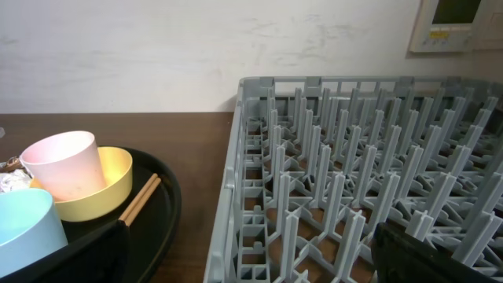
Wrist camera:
hand lateral shift for the light blue cup at 32,233: left: 17.8 cm
lateral correction for the yellow bowl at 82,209: left: 20.1 cm
left/right shift for the pink cup at 65,149: left: 24.7 cm
